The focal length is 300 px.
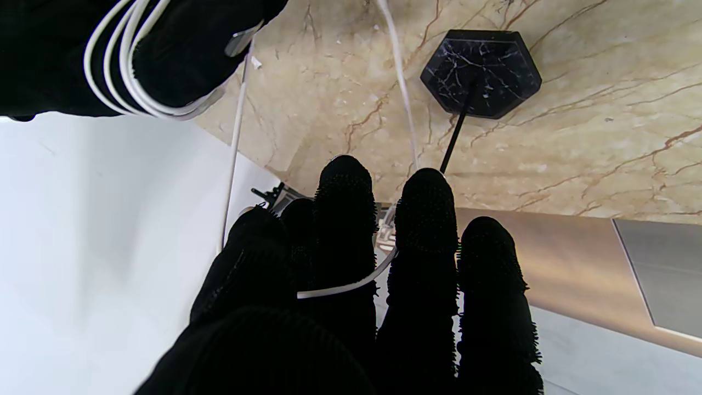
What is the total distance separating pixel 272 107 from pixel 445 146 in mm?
290

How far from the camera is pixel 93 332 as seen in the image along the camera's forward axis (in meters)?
1.32

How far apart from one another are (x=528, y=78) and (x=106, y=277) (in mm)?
1697

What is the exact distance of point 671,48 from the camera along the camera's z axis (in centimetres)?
18.6

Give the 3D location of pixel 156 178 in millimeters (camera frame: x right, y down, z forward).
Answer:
(-874, -141, 1404)

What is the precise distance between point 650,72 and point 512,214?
0.30m

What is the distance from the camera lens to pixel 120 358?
4.564 feet

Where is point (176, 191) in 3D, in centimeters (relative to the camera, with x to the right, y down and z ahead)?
(-81.0, -7.9, 145.7)

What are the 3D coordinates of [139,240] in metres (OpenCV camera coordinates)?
(-0.954, 0.150, 1.402)

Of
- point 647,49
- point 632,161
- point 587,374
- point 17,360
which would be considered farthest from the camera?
point 17,360

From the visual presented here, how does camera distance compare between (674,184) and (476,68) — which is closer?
(476,68)

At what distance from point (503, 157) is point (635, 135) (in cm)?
12.1

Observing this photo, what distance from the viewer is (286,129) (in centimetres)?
55.7

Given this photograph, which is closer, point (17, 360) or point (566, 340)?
point (566, 340)

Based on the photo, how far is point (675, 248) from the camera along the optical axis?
1.134 ft

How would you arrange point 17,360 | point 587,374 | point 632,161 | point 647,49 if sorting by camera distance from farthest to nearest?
point 17,360, point 587,374, point 632,161, point 647,49

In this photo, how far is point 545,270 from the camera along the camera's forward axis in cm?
43.3

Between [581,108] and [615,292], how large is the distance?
0.26m

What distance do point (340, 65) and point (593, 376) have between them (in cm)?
47.2

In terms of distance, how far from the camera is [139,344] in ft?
4.70

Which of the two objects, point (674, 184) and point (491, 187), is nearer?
point (674, 184)

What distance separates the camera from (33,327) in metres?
1.19

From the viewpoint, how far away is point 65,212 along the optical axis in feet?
4.07
